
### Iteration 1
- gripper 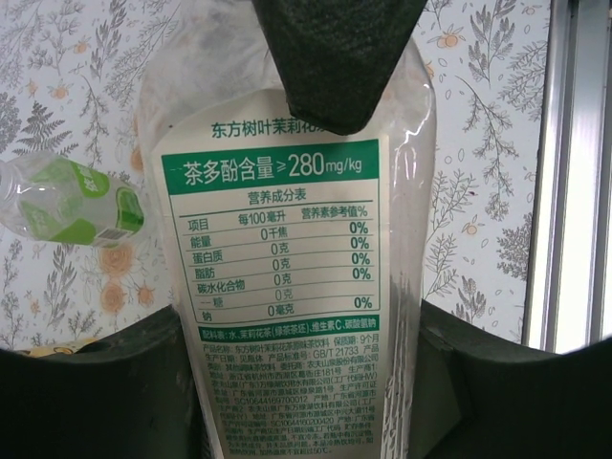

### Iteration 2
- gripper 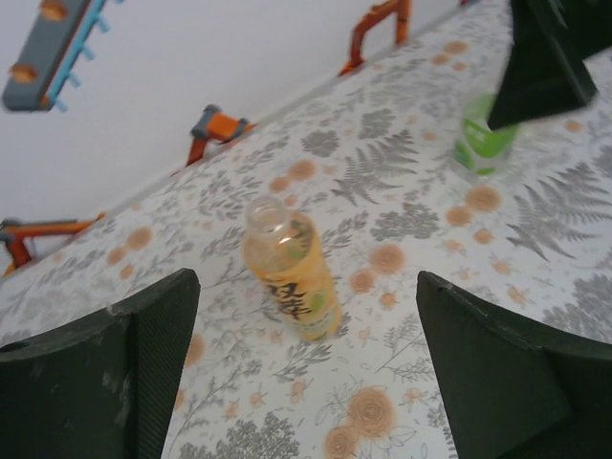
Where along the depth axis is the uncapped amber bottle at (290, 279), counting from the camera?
11 inches.

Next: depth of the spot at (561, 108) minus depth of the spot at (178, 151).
-15 inches.

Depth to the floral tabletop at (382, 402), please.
15 inches.

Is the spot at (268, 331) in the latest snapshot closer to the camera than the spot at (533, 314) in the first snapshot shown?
No.

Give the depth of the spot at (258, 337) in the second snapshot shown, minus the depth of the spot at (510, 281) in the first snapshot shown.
6 inches.

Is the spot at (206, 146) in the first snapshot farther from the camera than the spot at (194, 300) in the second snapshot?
No.

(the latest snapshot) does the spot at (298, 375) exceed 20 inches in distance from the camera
No.

